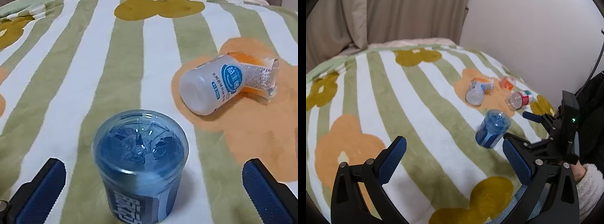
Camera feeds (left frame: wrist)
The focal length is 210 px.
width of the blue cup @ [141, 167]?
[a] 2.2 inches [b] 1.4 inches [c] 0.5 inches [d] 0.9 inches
a

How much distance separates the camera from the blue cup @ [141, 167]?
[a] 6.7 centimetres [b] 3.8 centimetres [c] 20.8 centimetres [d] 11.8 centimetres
d

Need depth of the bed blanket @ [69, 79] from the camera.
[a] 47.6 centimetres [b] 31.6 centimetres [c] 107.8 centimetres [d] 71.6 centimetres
b

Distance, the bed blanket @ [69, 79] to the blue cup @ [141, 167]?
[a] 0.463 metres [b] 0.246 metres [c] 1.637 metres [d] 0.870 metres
b

